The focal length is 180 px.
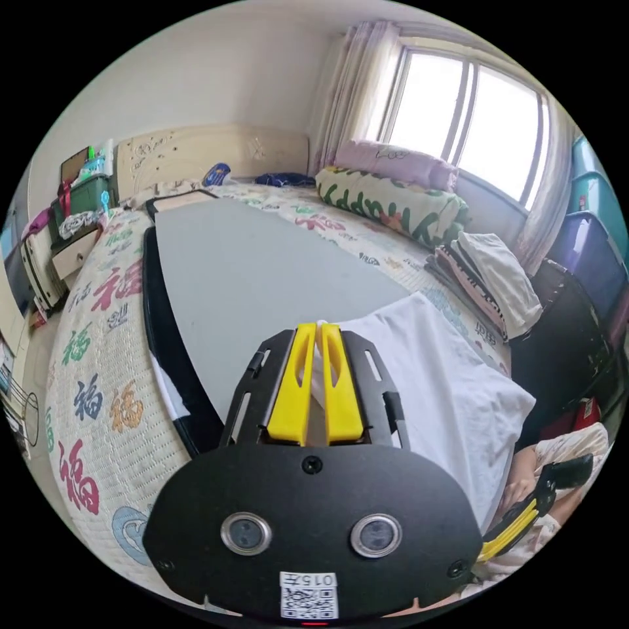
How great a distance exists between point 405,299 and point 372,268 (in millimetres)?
219

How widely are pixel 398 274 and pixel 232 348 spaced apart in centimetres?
59.7

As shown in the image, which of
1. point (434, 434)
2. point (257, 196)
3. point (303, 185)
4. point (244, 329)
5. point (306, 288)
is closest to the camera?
point (434, 434)

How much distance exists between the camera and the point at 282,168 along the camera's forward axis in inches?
80.48

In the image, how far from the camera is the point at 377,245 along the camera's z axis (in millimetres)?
806

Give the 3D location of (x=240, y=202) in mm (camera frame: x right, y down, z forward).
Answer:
(-505, -780, 998)

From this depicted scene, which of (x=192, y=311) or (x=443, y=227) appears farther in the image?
(x=443, y=227)

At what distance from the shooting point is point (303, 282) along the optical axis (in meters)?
0.468

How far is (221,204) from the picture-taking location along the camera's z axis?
3.130 ft

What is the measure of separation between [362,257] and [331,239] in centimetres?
16.5

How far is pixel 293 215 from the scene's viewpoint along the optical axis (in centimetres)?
92.3

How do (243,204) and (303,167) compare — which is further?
(303,167)

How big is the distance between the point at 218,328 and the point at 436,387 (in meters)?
0.423

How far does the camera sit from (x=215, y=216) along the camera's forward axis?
767 mm

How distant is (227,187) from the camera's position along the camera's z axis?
1448 millimetres

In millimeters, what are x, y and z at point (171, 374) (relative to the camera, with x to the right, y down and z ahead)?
(-242, 87, 241)

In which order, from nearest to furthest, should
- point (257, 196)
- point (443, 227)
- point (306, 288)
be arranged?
point (306, 288) < point (443, 227) < point (257, 196)

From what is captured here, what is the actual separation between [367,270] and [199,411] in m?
0.576

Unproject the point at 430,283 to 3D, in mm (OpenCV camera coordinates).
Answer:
(459, -157, 659)

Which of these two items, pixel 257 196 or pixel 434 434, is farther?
pixel 257 196

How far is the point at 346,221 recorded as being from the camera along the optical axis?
1026 millimetres

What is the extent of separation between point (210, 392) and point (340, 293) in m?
0.361

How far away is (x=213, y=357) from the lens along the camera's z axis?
280mm
